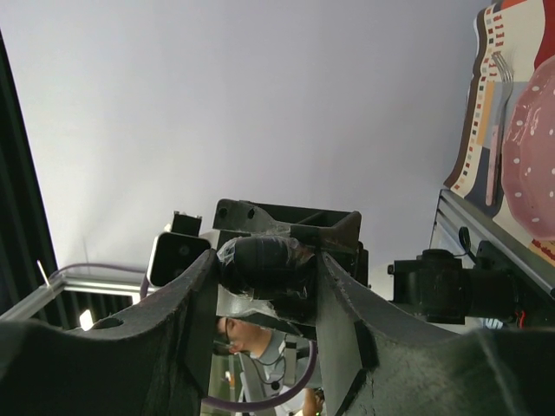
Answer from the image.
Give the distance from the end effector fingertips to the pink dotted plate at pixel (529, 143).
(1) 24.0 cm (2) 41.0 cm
(2) 41.0 cm
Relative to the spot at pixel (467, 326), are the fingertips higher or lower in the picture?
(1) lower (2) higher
(2) higher
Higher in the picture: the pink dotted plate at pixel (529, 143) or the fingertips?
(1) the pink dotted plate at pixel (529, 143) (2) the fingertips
(1) the pink dotted plate at pixel (529, 143)
